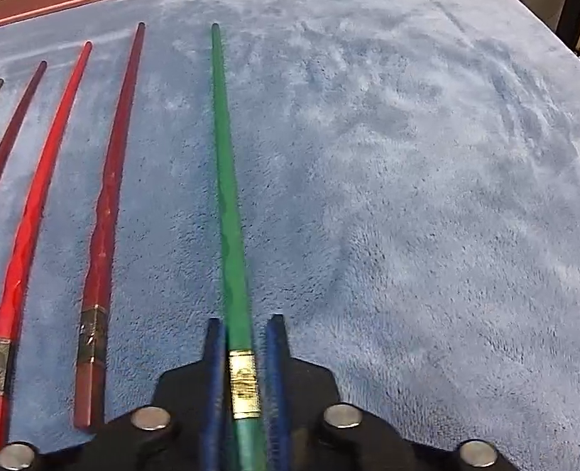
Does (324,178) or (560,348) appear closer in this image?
(560,348)

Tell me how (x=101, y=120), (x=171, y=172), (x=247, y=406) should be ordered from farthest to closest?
(x=101, y=120) > (x=171, y=172) > (x=247, y=406)

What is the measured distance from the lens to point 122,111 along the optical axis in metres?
0.19

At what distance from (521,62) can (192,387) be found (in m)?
0.26

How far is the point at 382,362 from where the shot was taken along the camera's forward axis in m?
0.12

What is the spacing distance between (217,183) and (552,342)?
0.436 feet

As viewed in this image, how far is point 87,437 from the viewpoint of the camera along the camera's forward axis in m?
0.11

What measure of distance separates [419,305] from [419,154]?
2.75 inches

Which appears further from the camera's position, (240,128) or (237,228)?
(240,128)

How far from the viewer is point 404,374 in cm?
11.9

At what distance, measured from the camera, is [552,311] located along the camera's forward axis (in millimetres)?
131

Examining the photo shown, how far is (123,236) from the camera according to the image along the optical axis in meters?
0.15

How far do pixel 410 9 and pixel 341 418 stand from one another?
276mm

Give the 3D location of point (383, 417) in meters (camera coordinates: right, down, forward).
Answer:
(0.026, 0.050, 0.112)

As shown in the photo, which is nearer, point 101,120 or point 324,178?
point 324,178

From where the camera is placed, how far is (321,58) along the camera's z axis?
22.0 centimetres

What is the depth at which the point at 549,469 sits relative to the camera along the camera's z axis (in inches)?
3.92

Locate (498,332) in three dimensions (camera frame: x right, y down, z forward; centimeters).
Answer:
(6.7, 3.1, 12.7)

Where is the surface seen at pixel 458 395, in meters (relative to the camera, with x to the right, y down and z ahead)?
(0.049, 0.046, 0.115)

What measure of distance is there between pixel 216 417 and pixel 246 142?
12.2 cm

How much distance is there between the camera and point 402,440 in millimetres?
73

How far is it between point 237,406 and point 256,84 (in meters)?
0.15

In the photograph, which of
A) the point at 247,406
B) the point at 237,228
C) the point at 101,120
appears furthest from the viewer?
the point at 101,120
